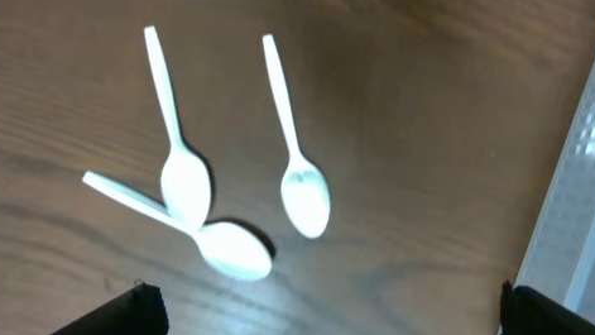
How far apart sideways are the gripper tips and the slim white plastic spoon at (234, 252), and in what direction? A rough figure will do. Left by 8 cm
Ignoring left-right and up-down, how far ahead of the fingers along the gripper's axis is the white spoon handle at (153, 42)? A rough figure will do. 27 cm
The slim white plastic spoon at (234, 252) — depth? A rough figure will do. 33 cm
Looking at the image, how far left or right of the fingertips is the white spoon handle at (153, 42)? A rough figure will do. Left by 15 cm
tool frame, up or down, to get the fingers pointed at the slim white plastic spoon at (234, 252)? Down
